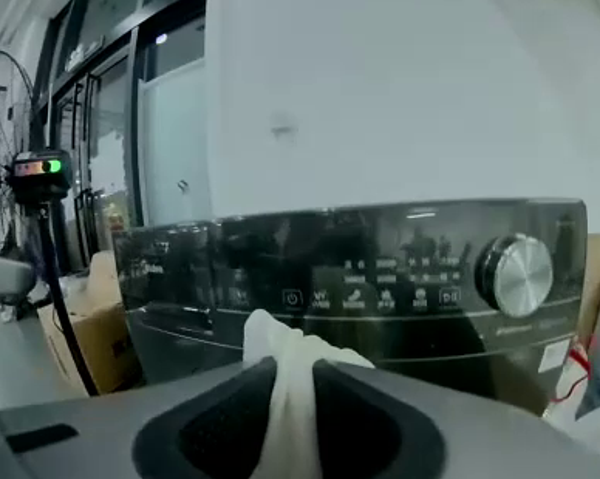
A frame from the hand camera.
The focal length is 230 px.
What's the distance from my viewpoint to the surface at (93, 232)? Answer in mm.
1851 millimetres

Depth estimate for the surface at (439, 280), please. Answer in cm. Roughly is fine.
16 centimetres

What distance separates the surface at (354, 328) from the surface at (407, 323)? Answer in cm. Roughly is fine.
4 centimetres

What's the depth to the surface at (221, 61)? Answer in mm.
962 millimetres

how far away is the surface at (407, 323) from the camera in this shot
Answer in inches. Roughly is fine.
6 inches

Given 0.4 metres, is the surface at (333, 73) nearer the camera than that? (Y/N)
N

